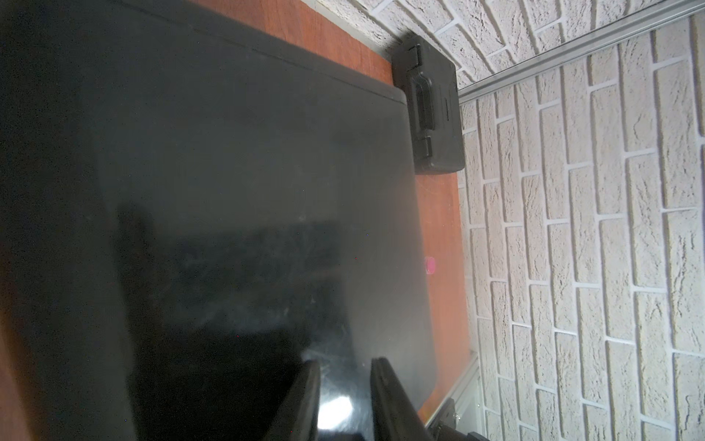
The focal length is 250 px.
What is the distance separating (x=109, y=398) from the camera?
5.7 cm

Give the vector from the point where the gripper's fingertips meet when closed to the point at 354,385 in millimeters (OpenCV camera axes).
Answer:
(3, 14, 12)

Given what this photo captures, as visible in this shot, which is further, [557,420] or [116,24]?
[557,420]

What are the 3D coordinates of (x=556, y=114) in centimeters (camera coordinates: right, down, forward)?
(49.5, -24.8, 58.4)

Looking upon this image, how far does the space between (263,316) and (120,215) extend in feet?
0.15

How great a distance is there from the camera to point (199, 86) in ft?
0.26

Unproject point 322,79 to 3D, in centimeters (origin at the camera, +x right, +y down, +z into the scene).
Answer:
(-1.1, -6.2, 11.2)

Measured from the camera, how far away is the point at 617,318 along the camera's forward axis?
532mm

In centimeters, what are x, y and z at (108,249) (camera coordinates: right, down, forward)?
(-5.9, 0.5, 6.1)

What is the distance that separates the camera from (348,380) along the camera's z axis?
10.4cm

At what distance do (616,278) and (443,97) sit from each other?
520 mm

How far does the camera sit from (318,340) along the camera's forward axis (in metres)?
0.10

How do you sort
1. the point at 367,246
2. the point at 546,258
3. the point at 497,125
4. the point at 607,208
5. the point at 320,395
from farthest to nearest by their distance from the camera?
the point at 497,125
the point at 546,258
the point at 607,208
the point at 367,246
the point at 320,395

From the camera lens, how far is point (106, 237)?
6.1 centimetres

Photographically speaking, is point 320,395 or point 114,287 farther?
point 320,395

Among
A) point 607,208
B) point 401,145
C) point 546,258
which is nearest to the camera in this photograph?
point 401,145

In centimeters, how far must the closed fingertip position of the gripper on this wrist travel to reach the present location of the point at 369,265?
4.4

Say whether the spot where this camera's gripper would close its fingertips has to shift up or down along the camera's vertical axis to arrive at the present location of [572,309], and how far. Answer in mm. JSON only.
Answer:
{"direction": "down", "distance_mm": 135}

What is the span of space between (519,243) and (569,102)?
32.7 cm

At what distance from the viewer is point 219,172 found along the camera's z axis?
0.08 m

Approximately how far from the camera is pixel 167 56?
0.241 ft

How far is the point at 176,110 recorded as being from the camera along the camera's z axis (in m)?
0.07

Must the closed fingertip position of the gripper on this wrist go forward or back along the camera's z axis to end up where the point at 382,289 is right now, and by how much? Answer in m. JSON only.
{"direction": "forward", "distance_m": 0.034}

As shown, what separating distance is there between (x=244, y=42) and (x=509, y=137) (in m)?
0.75

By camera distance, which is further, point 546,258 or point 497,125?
point 497,125

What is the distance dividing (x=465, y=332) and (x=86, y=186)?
0.79 meters
